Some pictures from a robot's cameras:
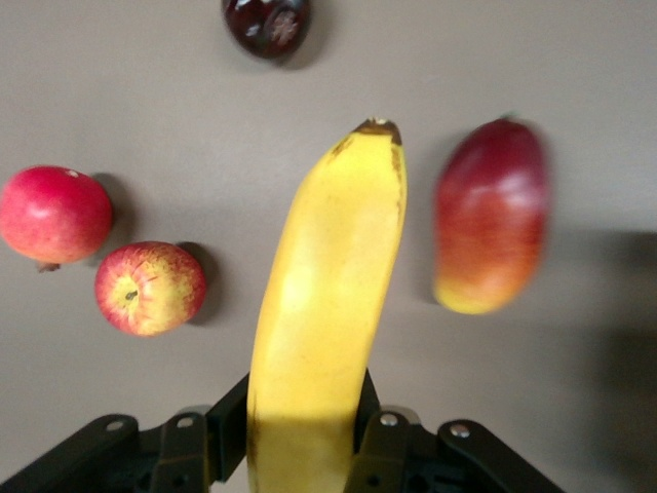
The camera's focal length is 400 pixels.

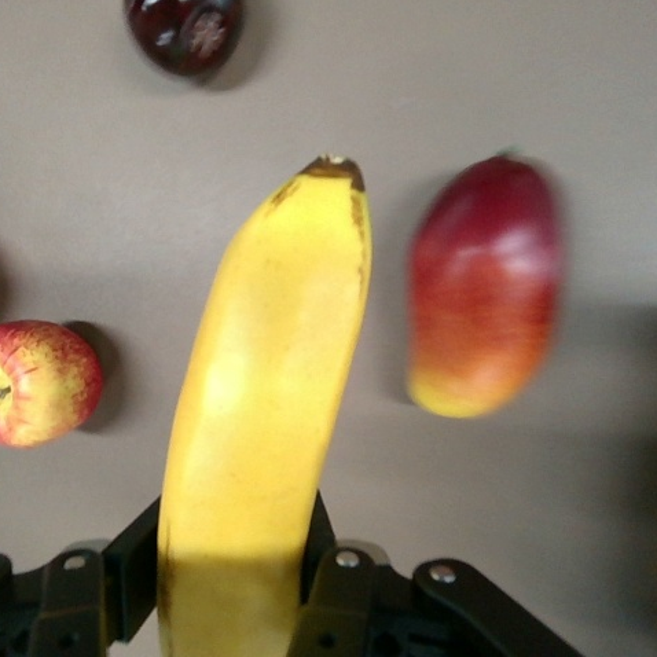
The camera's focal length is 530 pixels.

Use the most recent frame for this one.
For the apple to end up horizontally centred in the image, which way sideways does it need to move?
right

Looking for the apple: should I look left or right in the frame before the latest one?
left

